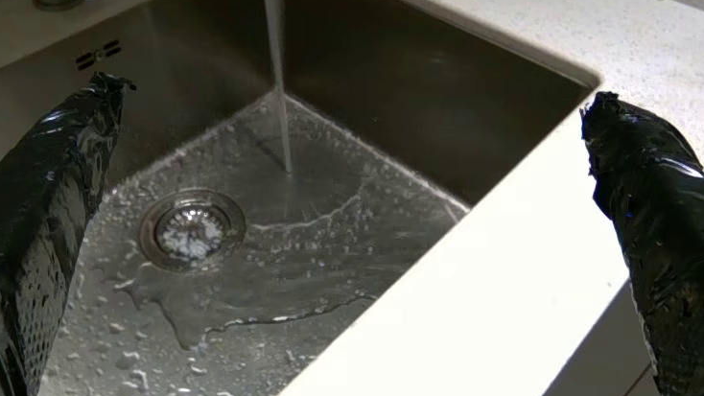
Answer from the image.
Which of the spot at pixel [431, 261] and the spot at pixel [306, 138] is at the greater distance from the camera? Reply in plain English.
Answer:
Of the spot at pixel [431, 261] and the spot at pixel [306, 138], the more remote from the camera is the spot at pixel [306, 138].
Estimate depth: the spot at pixel [371, 94]. Reply in plain English.
Answer:
In this image, the depth of the spot at pixel [371, 94] is roughly 28.7 inches.
Order the spot at pixel [432, 365] and the spot at pixel [582, 1] by distance to the camera: which is closest? Reply in plain English.
Answer:
In this photo, of the spot at pixel [432, 365] and the spot at pixel [582, 1], the one closer to the camera is the spot at pixel [432, 365].
Give the 3D distance separating the spot at pixel [432, 365] and the spot at pixel [306, 138]. Reply in plain English.
Answer:
A string stretched from the spot at pixel [432, 365] to the spot at pixel [306, 138] would measure 18.3 inches.
Distance from the spot at pixel [431, 261] to the spot at pixel [371, 94]? Reply in plain English.
Answer:
Taking depth into account, the spot at pixel [371, 94] and the spot at pixel [431, 261] are 14.5 inches apart.
Give me the range from the camera to the spot at pixel [134, 327]. Reply in plain English.
Answer:
The distance between the lens and the spot at pixel [134, 327] is 23.1 inches.
How far does the camera sit from the spot at pixel [585, 61]? Reply in plain English.
Answer:
The distance between the camera and the spot at pixel [585, 61] comes out to 21.8 inches.
